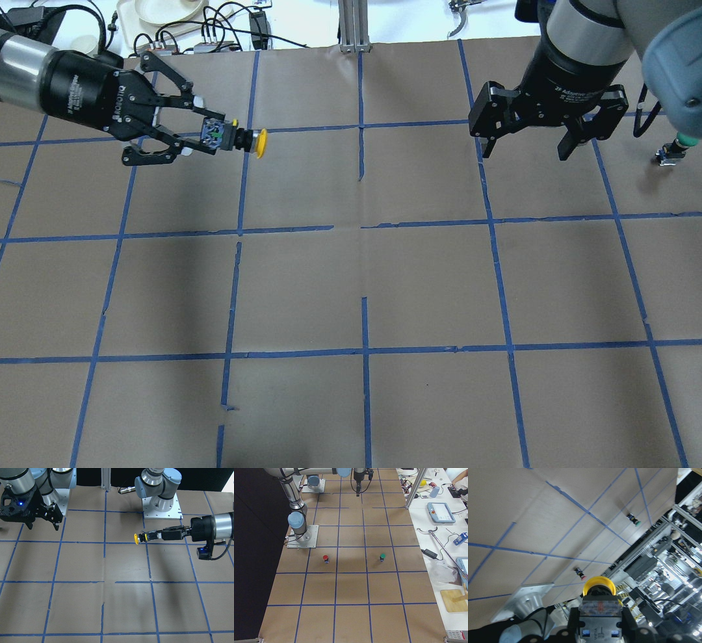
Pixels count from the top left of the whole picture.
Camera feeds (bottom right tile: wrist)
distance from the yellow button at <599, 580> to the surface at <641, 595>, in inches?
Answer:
15.8 in.
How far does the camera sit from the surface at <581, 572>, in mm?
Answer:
1061 mm.
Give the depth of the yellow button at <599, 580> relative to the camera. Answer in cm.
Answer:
20.4 cm.
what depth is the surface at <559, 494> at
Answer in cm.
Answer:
48.9 cm.
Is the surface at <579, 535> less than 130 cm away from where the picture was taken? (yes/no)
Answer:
Yes.
